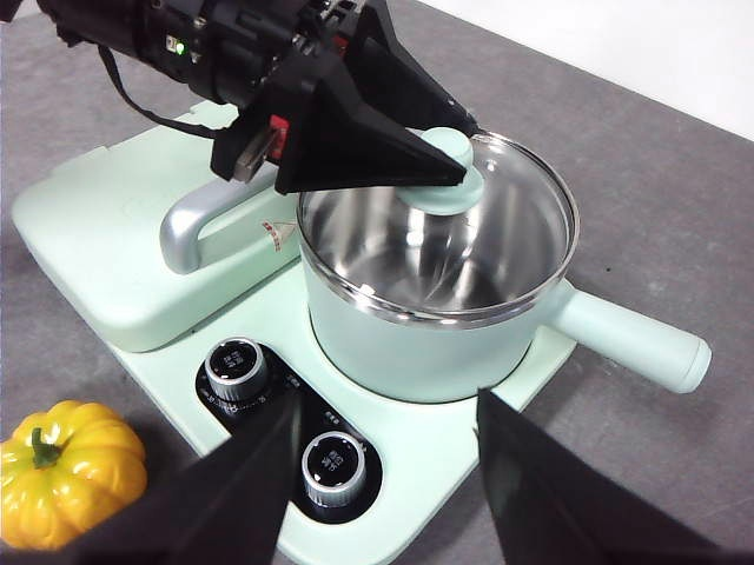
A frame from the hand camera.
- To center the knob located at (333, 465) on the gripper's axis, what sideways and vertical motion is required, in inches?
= 1 left, 5 down
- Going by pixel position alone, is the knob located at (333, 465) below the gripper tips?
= Yes
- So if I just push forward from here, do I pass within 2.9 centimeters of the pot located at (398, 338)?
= No
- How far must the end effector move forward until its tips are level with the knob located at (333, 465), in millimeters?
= 120
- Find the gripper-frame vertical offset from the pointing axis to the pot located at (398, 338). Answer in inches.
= 2 down
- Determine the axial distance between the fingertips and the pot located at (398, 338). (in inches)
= 6
